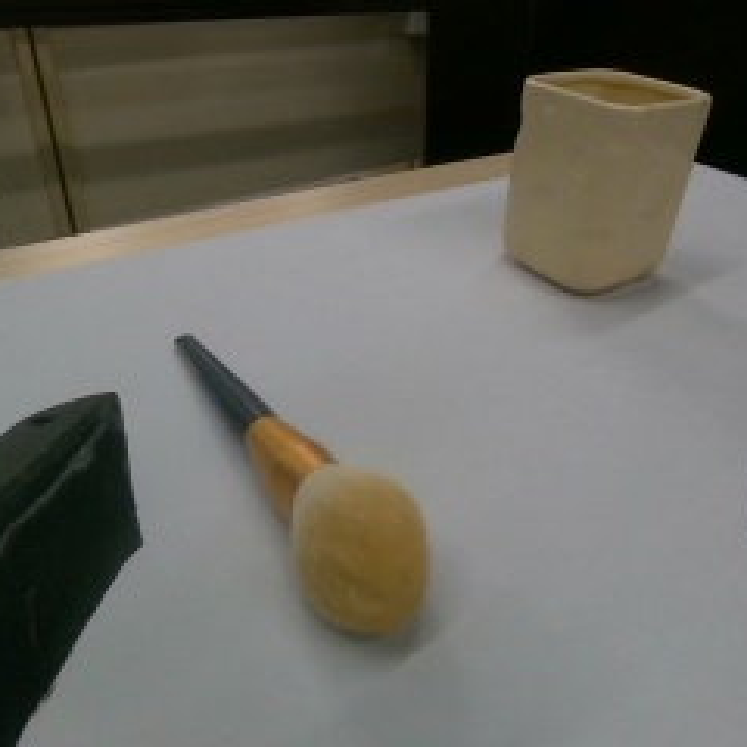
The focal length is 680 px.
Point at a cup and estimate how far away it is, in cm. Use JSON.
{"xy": [611, 129], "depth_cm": 34.0}
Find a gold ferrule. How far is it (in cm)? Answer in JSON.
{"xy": [287, 455], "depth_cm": 23.9}
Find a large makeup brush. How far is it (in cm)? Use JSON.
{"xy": [350, 515], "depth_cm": 19.8}
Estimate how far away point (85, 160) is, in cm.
140.9
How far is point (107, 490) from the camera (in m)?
0.085
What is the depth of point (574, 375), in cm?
33.0
